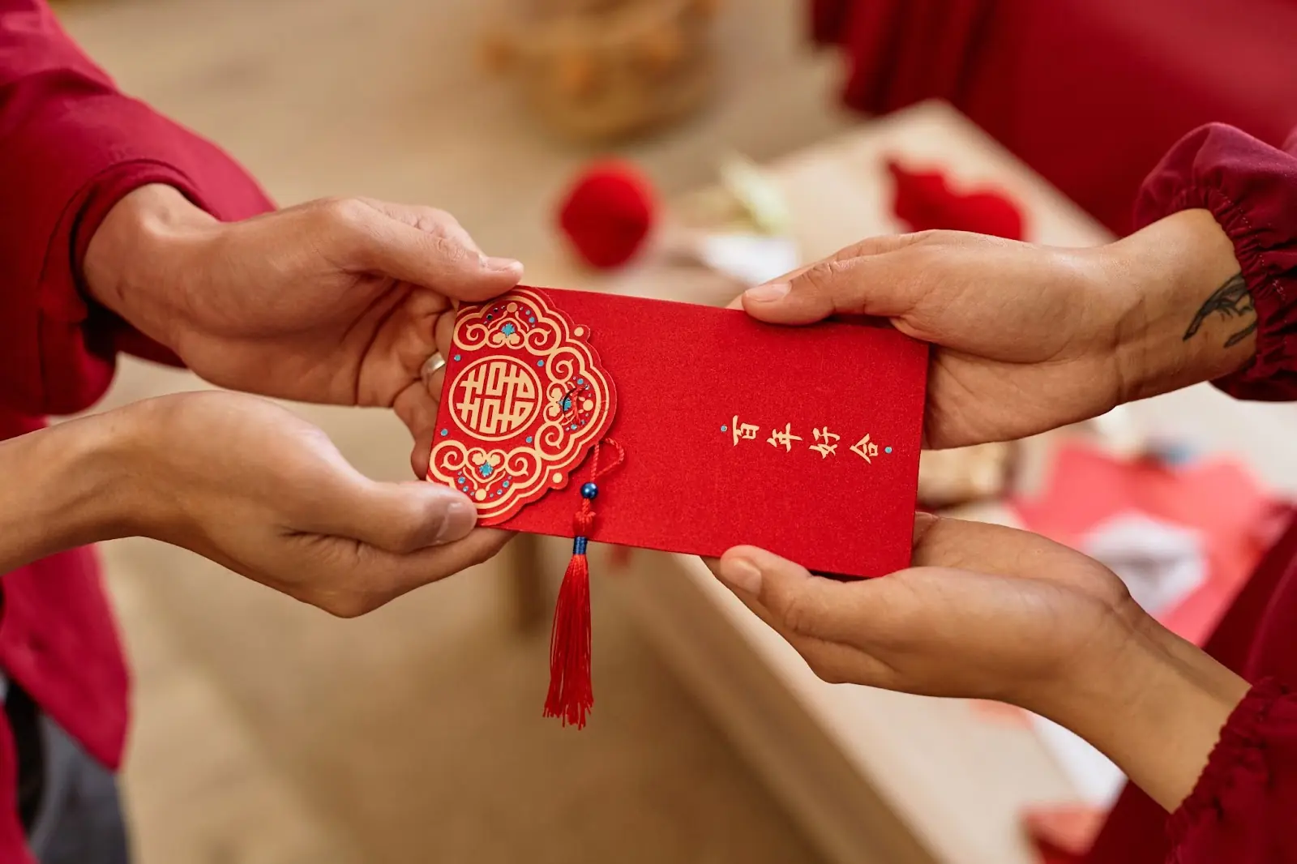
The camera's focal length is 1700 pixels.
[INFO] range to the red envelope at pixel (685,428) (inches): 23.7
[INFO] camera range to the spot at (979,640) (inches): 21.6
[INFO] distance the red tassel at pixel (576,613) to the spot at (1079,675) (inches): 6.8
[INFO] spatial distance the red envelope at pixel (685,428) to the spot at (994,610) (inches): 5.0
[INFO] sensor-to-red tassel distance (inches): 23.5
[INFO] distance camera to the spot at (173,515) (inches): 22.4
[INFO] estimated 3D distance, the spot at (979,640) to the spot at (173,515) (inches): 10.6
